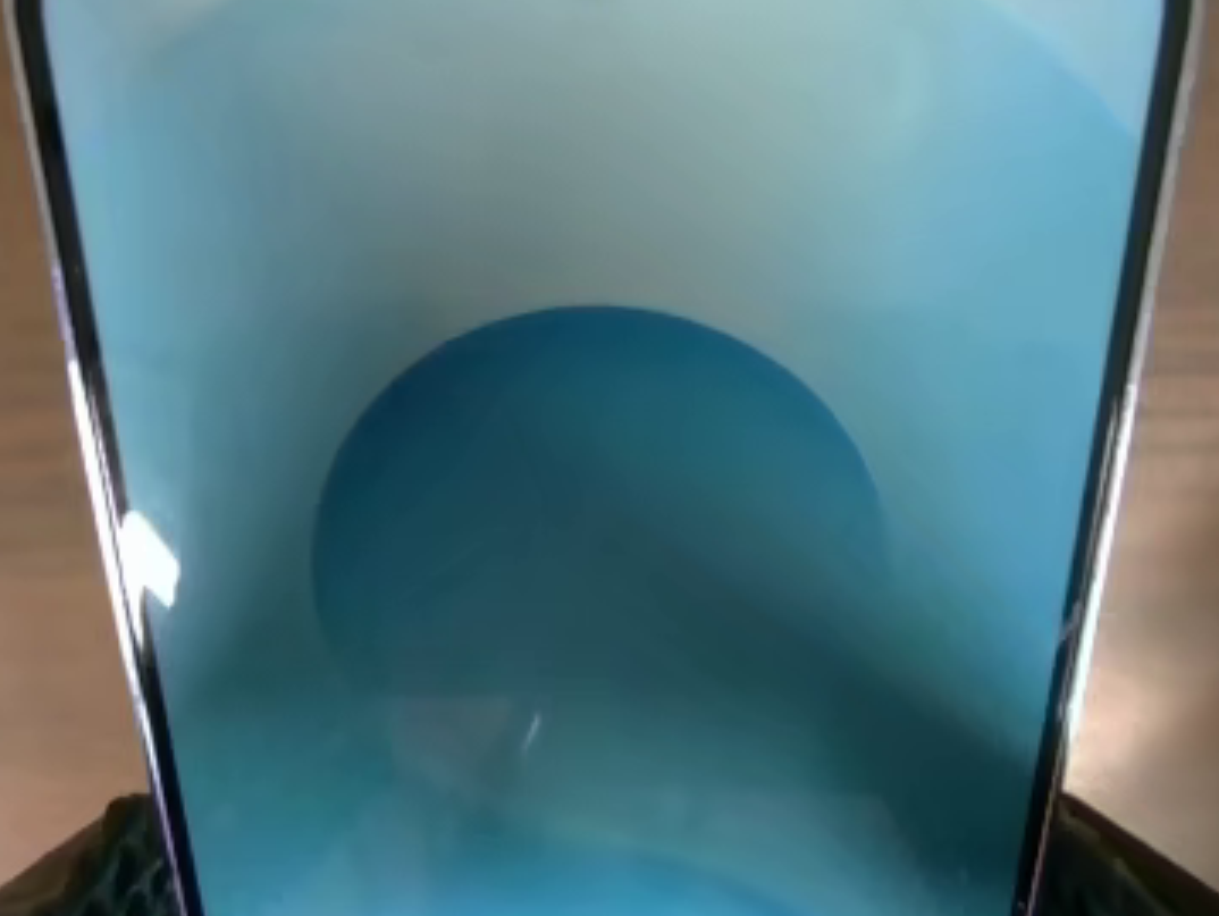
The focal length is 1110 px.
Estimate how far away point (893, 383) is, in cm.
7.5
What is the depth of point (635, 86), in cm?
6.9
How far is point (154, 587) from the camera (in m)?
0.081
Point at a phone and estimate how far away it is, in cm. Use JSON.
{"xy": [604, 175], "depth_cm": 7.1}
